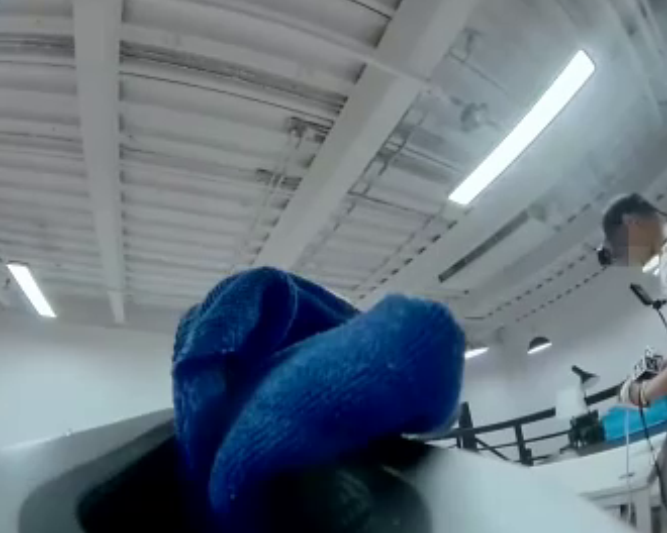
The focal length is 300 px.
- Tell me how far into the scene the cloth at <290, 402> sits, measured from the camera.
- 0.07 metres
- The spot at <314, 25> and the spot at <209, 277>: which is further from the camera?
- the spot at <209, 277>
